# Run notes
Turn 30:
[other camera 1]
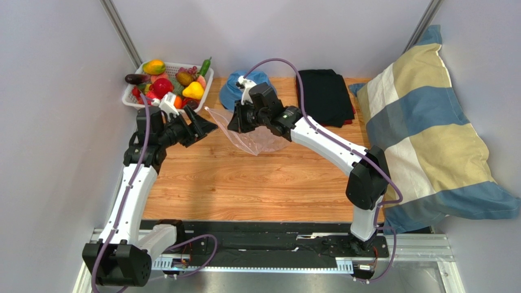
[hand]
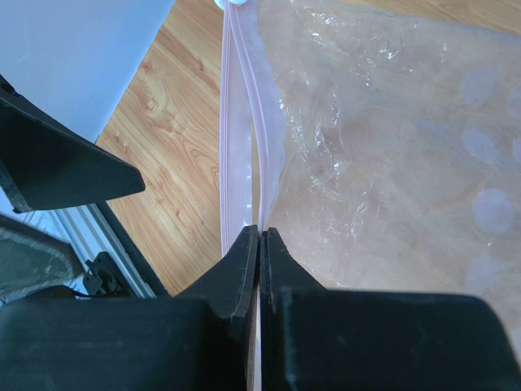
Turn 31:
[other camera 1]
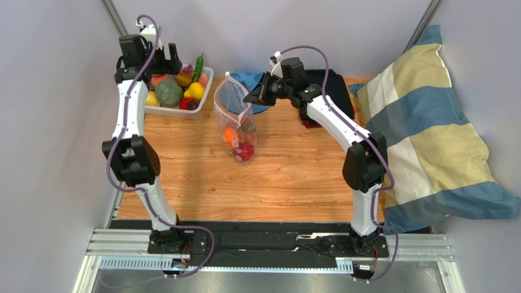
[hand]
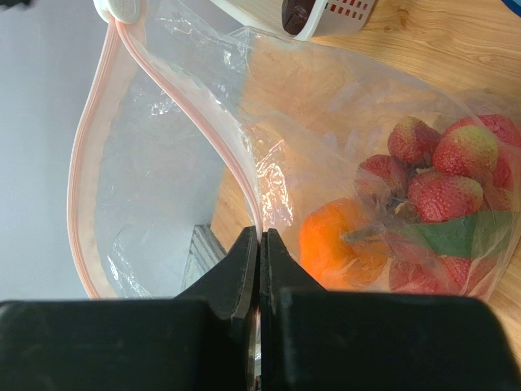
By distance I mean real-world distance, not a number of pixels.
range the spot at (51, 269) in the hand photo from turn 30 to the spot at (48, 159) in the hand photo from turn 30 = 82 millimeters
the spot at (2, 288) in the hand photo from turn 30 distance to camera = 120 millimeters
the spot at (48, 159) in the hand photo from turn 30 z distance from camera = 178 millimeters
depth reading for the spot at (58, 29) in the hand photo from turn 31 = 504 millimeters
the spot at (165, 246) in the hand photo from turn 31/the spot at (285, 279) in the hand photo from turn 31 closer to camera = The spot at (285, 279) in the hand photo from turn 31
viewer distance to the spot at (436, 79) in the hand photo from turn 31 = 335 millimeters
